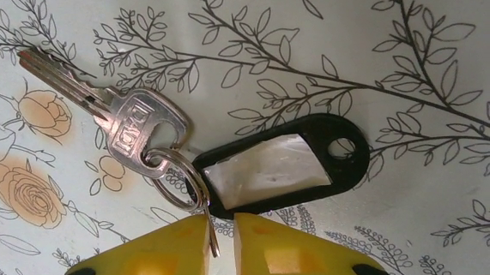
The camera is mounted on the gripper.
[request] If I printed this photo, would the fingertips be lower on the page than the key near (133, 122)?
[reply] yes
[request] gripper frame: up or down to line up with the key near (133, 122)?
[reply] up
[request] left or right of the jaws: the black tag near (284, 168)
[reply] right
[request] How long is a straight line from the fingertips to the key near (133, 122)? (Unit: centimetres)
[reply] 3.9
